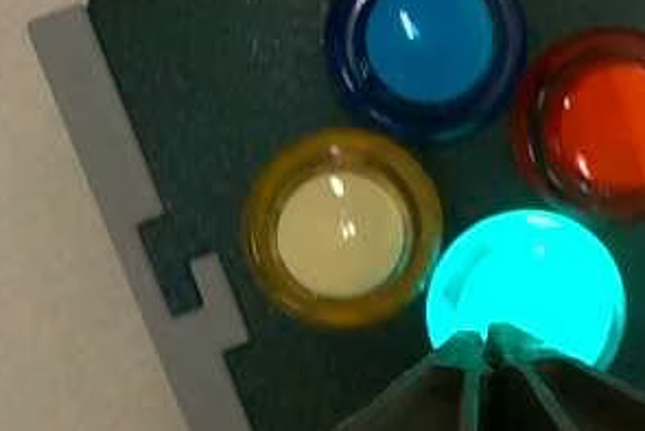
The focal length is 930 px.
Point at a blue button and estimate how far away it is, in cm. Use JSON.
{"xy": [429, 42], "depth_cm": 14.4}
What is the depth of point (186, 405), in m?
0.156
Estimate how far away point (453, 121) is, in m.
0.149
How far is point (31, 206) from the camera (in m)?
0.239
